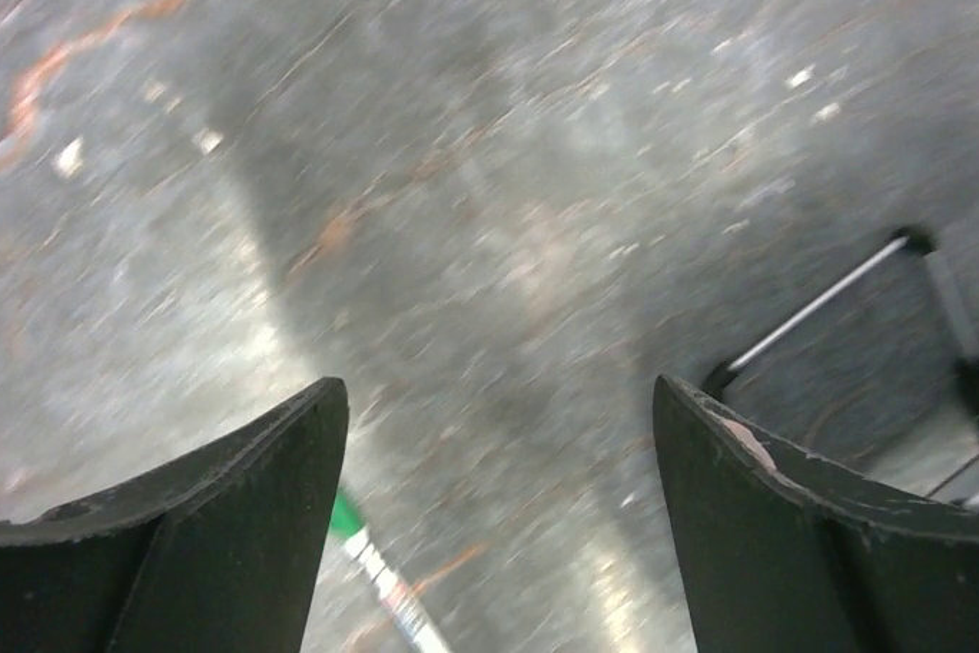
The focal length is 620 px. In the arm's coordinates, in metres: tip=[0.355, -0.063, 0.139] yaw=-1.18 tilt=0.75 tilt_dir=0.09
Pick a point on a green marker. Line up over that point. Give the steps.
Green marker: at (395, 592)
Spot straight below the gripper: (422, 304)
Error right in the image ≈ -0.017 m
Error up in the image ≈ -0.140 m
Image right, in the arm's axes = (cos(yaw), sin(yaw)) = (cos(-1.18), sin(-1.18)) = (0.381, -0.925)
Image up, in the arm's axes = (-sin(yaw), cos(yaw)) = (0.925, 0.381)
Move = error right × image right + error up × image up = -0.017 × (0.381, -0.925) + (-0.140) × (0.925, 0.381) = (-0.136, -0.038) m
New position = tip + move = (0.355, -0.063) + (-0.136, -0.038) = (0.219, -0.101) m
Distance to move = √((-0.136)² + (-0.038)²) = 0.141 m
Lined up before moving (within 0.02 m)? 0.141 ≥ 0.02, so no
